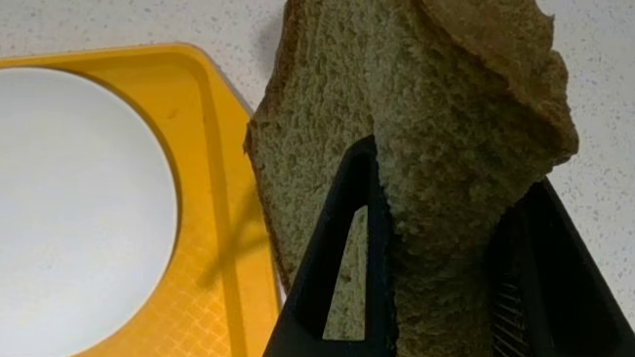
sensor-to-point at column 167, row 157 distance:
46.3 centimetres
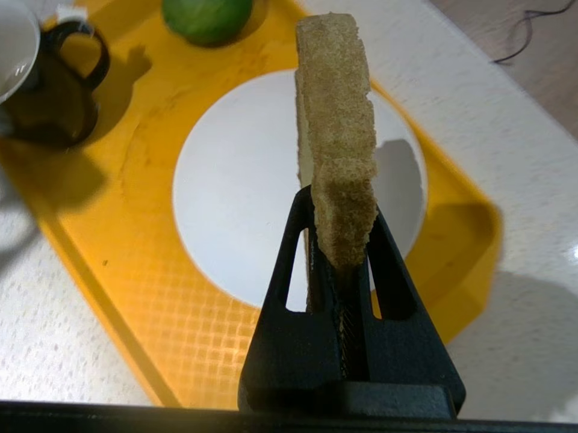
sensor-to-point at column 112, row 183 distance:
34.6 centimetres
